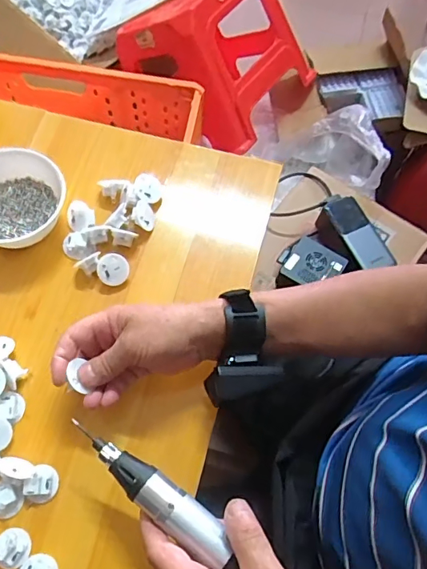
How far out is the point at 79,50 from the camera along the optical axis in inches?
43.46

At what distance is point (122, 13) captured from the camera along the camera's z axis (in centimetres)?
101.5

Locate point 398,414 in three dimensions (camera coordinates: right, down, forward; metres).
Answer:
(0.152, 0.108, 0.385)

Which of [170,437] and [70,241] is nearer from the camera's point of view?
[170,437]

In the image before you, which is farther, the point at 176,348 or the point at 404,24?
the point at 404,24

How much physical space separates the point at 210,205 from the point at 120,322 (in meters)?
0.276

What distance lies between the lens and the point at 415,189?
3.280 feet

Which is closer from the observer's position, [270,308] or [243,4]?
[270,308]

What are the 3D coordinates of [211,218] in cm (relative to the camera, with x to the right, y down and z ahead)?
(-0.3, -8.7, 64.7)

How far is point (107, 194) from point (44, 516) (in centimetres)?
34.2

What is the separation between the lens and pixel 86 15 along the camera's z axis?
113.2 centimetres

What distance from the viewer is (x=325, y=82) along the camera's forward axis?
103.8 centimetres

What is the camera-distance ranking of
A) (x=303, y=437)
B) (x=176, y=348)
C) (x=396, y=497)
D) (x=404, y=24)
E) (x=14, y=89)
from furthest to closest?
(x=404, y=24)
(x=14, y=89)
(x=303, y=437)
(x=176, y=348)
(x=396, y=497)

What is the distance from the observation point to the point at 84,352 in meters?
0.437

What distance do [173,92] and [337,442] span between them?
0.695m

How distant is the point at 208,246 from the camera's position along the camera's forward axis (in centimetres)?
67.0

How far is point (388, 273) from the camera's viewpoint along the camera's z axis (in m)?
0.432

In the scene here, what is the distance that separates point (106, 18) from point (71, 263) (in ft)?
2.472

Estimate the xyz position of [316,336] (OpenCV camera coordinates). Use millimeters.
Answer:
(92, 48, 423)

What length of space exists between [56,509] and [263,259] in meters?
0.461

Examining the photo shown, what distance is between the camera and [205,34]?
87.8cm

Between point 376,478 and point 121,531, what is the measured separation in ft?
0.741

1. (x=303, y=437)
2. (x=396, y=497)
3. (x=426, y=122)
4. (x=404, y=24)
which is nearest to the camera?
(x=396, y=497)
